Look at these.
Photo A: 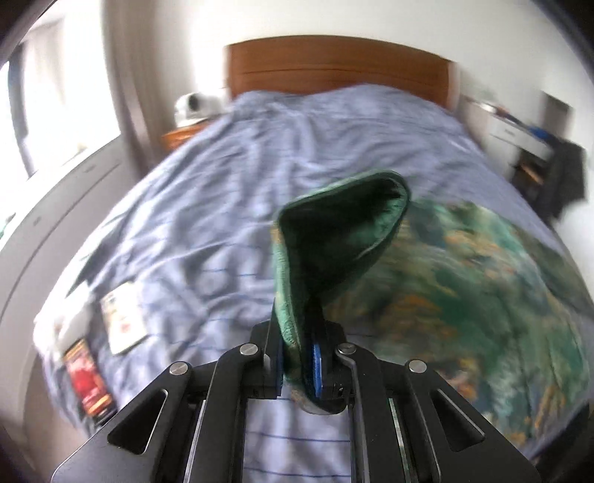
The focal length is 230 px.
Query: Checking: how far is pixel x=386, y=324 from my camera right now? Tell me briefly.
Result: About 0.298 m from the camera.
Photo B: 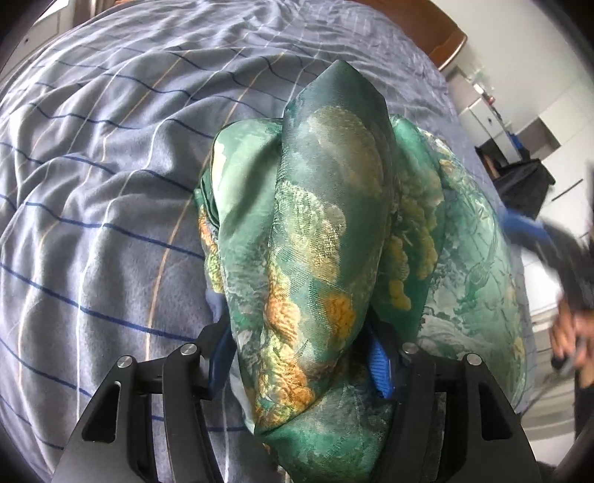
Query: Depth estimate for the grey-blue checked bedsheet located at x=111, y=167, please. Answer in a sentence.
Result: The camera is 0.106 m from the grey-blue checked bedsheet located at x=111, y=167.
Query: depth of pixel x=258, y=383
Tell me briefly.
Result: 0.078 m from the camera.
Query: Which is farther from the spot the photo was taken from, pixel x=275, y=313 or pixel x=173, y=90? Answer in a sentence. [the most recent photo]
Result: Pixel x=173, y=90, it's more distant.
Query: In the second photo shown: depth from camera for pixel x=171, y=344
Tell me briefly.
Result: Looks like 0.094 m.
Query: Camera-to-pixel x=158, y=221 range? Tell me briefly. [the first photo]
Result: Somewhere near 0.502 m.
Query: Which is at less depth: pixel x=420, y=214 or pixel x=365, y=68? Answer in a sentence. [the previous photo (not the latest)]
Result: Pretty sure it's pixel x=420, y=214.
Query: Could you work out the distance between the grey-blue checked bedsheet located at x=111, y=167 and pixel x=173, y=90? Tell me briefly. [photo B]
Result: ~0.088 m
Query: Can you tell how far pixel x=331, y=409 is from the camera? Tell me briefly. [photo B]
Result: About 0.076 m.
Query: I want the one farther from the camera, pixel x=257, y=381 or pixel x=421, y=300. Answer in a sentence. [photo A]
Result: That would be pixel x=421, y=300.
